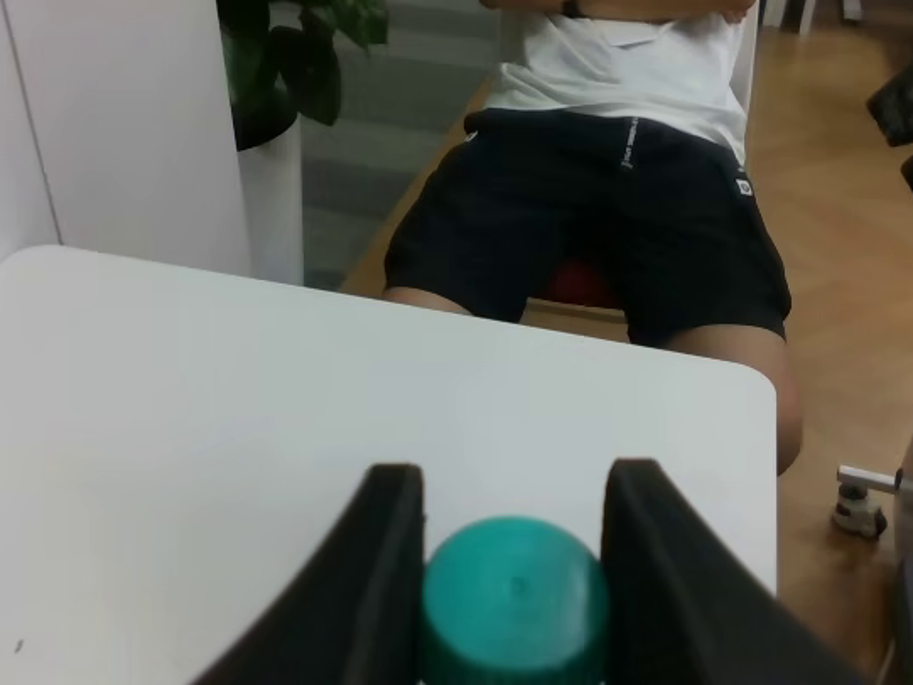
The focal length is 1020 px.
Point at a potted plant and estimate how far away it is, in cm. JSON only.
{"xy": [311, 70], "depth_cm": 144.8}
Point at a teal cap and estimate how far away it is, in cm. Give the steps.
Pixel: (513, 606)
Edges: (422, 600), (608, 600)
Size in pixels = 608 - 422 = 186 px
Actual size ≈ 2.0 cm
Distance from the camera = focal length × actual size / size in pixels = 1020 × 2.0 / 186 = 11.0 cm
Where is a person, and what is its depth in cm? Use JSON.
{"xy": [611, 129], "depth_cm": 110.4}
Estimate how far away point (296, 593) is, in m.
0.091
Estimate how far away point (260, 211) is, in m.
1.534
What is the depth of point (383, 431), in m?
0.612
